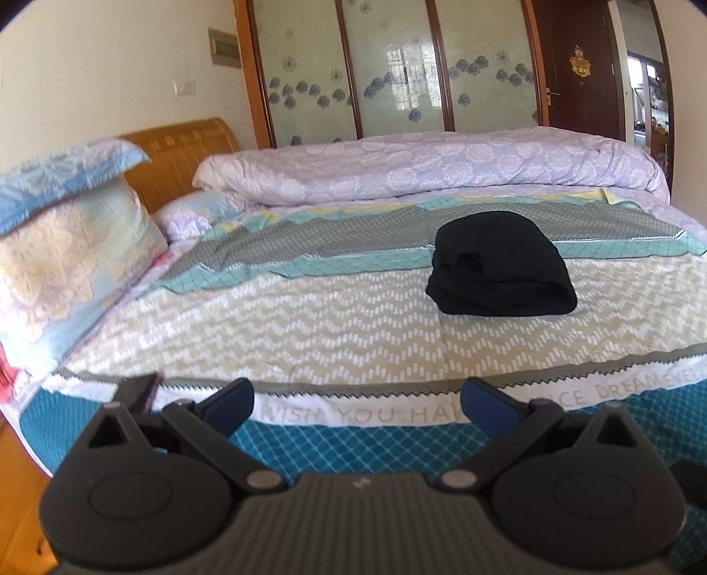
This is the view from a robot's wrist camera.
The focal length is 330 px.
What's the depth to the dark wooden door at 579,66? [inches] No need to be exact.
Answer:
Around 64 inches.
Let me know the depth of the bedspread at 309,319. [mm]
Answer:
Around 466 millimetres.
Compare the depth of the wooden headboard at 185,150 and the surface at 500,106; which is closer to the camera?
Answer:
The wooden headboard at 185,150.
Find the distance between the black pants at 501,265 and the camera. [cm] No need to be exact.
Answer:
Around 39 centimetres.
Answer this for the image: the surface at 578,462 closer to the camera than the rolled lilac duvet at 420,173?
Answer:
Yes.
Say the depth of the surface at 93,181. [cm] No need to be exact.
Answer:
Around 57 centimetres.
